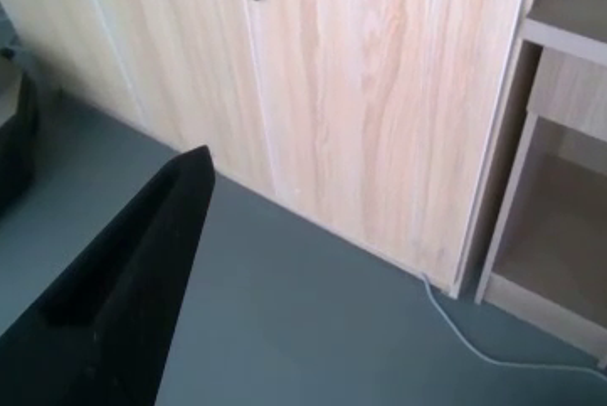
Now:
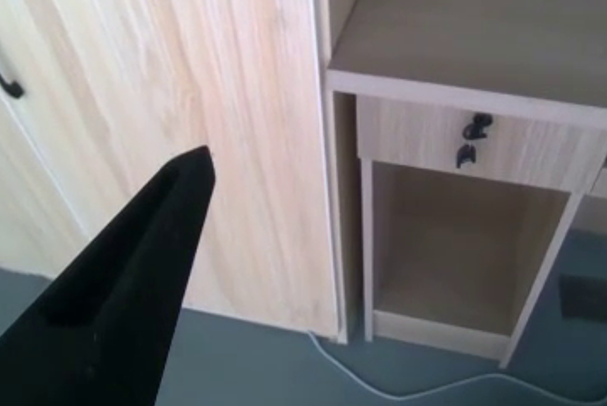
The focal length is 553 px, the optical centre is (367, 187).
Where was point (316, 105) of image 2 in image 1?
[505, 50]
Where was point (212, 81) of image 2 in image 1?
[420, 12]
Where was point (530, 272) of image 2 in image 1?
out of view
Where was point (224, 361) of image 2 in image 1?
[345, 281]
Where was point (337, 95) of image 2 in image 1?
[525, 44]
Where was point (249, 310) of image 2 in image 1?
[380, 241]
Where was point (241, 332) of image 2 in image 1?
[364, 262]
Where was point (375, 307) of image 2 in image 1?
[494, 270]
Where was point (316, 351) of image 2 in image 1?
[427, 297]
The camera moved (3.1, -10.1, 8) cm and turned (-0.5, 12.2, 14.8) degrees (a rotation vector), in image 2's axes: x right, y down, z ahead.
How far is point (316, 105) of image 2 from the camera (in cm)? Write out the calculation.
In image 1: (505, 50)
Lens distortion: small
With the camera's turn undone = (505, 50) rotated by (0.5, -12.2, -14.8) degrees = (347, 33)
Parallax in y = 33 − 105 = -72 px
Pixels from centre = 33 − 187 = -154 px
Depth = (focal length × move down − pixels from centre × move ahead) / parallax = (553 × (-10.1) − (-154) × 8) / (-72) = (-5585.3 − (-1232)) / (-72) = -4353.3 / (-72) = 60.5 cm
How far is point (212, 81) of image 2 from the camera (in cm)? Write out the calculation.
In image 1: (420, 12)
Lens distortion: small
With the camera's turn undone = (420, 12) rotated by (0.5, -12.2, -14.8) degrees = (255, 12)
Parallax in y = 12 − 81 = -69 px
Pixels from centre = 12 − 187 = -175 px
Depth = (focal length × move down − pixels from centre × move ahead) / parallax = (553 × (-10.1) − (-175) × 8) / (-69) = (-5585.3 − (-1400)) / (-69) = -4185.3 / (-69) = 60.7 cm
